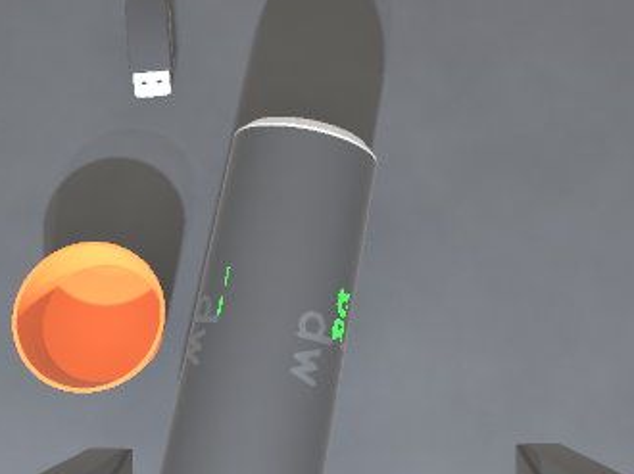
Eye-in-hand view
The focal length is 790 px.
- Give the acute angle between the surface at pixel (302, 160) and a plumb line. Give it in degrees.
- Roughly 88°.
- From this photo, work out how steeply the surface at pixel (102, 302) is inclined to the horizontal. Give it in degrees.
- Roughly 0°.
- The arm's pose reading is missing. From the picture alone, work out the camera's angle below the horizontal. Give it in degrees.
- Roughly 77°.
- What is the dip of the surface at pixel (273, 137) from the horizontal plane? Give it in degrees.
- Roughly 23°.
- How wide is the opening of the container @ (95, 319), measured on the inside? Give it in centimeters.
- Roughly 4.9 cm.
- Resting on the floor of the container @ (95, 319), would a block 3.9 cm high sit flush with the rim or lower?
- No.
